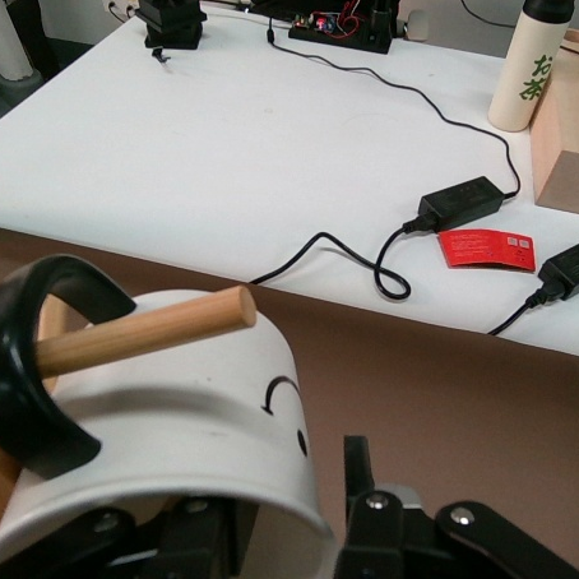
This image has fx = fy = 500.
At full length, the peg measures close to 2.1 inches.
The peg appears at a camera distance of 4.3 inches.
